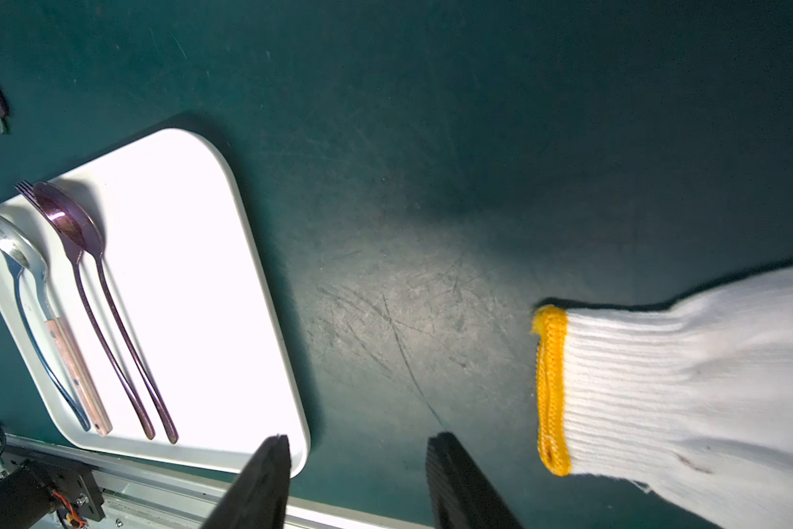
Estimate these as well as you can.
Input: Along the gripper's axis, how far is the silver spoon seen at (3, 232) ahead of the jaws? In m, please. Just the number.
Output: 0.185
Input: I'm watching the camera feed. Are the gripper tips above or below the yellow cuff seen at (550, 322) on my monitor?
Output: below
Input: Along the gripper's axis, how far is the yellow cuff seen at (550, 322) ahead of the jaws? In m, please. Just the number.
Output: 0.058
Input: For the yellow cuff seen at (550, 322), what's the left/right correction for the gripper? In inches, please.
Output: 3.2 right
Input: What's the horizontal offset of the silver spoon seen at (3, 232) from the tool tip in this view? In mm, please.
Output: 284 left
